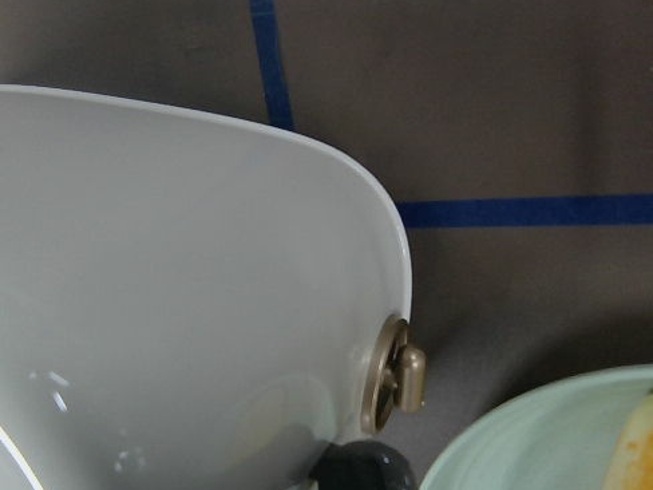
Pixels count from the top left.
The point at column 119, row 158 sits 16.7 centimetres from the camera.
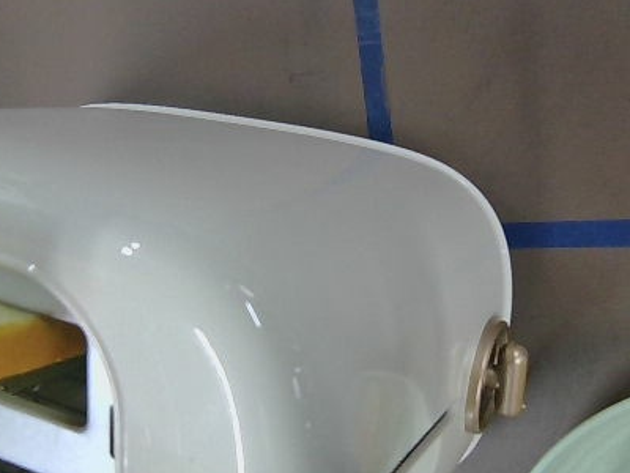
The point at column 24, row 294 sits 17.0 centimetres from the camera.
